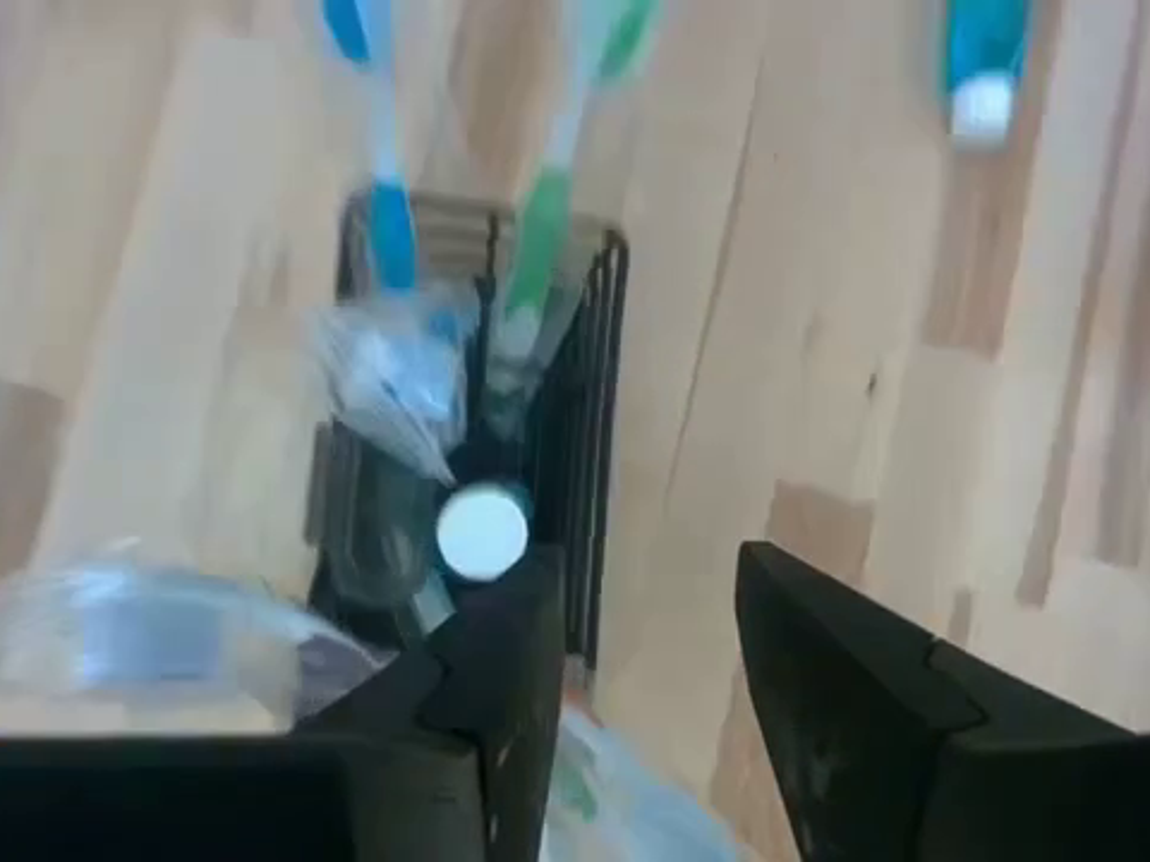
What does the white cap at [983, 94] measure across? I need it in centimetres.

2.4 centimetres

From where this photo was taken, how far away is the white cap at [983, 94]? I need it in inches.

12.6 inches

